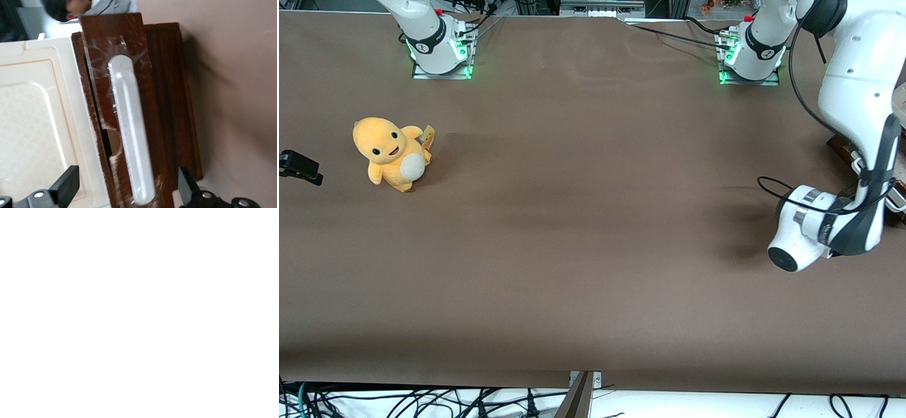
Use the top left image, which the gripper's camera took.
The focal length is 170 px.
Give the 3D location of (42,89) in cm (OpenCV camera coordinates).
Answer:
(-17.0, -2.9, 29.1)

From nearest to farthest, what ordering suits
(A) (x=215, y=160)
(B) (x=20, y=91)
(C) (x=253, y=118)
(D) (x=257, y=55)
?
1. (D) (x=257, y=55)
2. (C) (x=253, y=118)
3. (B) (x=20, y=91)
4. (A) (x=215, y=160)

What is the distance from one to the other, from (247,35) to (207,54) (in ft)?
0.248

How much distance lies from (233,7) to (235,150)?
0.208 m

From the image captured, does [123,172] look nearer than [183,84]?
Yes

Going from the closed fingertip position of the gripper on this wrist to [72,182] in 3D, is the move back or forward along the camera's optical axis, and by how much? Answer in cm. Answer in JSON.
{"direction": "back", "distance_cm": 3.1}

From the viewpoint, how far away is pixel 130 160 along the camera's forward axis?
0.234 meters

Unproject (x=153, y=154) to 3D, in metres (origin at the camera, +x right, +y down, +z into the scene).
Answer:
(0.020, 0.075, 0.258)

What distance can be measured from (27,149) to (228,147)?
34.9 centimetres

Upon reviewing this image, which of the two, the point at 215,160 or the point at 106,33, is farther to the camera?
the point at 215,160

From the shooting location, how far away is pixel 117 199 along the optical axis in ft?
0.831

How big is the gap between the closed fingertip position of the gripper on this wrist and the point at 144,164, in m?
0.081

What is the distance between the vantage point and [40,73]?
0.288 meters

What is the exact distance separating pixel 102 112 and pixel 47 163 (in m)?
0.174

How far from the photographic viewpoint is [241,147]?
10.02 inches

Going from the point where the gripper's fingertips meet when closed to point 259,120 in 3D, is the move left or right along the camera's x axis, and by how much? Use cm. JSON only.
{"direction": "right", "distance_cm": 16.7}

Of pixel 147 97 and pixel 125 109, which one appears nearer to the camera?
pixel 125 109

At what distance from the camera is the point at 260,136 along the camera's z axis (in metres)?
0.219

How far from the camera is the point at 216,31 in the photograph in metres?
0.248

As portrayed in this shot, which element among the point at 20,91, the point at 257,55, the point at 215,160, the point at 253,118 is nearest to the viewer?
the point at 257,55

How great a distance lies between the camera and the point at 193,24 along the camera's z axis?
11.55 inches

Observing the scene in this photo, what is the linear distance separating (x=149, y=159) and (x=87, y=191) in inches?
6.69

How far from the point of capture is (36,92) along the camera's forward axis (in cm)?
28.9

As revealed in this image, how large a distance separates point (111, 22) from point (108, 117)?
0.402ft

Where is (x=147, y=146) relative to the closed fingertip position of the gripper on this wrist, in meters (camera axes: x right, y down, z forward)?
(0.024, 0.007, 0.088)

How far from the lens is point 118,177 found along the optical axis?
24.4cm

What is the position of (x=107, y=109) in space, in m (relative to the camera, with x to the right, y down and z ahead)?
(-0.044, 0.004, 0.224)
